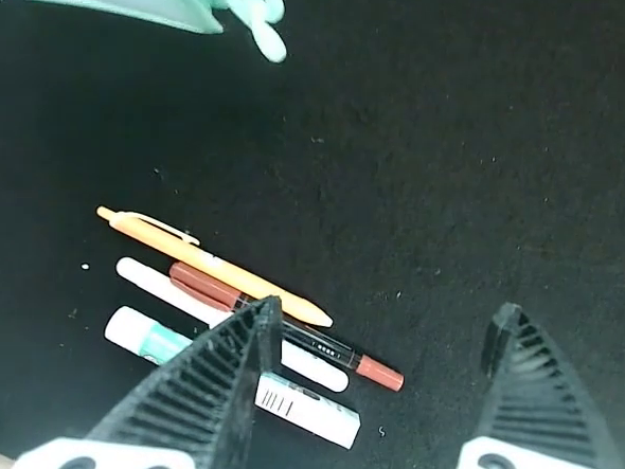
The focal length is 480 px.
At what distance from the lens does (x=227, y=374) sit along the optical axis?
0.104 meters

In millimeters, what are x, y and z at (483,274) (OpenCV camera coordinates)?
(98, 23, 273)

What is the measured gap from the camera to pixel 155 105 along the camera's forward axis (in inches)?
11.34

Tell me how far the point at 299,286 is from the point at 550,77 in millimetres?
190

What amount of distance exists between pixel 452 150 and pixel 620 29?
123 millimetres

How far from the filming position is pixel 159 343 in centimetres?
27.0

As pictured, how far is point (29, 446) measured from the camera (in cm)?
27.9

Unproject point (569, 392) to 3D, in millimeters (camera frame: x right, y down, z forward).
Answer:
(50, 31, 93)

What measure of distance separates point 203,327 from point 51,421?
0.105 metres

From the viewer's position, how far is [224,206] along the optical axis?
0.283 meters

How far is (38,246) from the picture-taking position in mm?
287

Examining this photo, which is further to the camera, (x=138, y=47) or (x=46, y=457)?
(x=138, y=47)

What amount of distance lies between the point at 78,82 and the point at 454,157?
0.228m

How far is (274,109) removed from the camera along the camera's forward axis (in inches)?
11.23

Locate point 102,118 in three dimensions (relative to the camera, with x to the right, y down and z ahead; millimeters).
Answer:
(-126, -70, 289)

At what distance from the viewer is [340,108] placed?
0.284 meters

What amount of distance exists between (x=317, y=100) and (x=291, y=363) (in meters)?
0.154

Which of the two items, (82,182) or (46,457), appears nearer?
(46,457)

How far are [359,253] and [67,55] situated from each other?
0.695ft

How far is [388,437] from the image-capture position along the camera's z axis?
268 mm

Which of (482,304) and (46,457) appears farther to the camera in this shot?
(482,304)
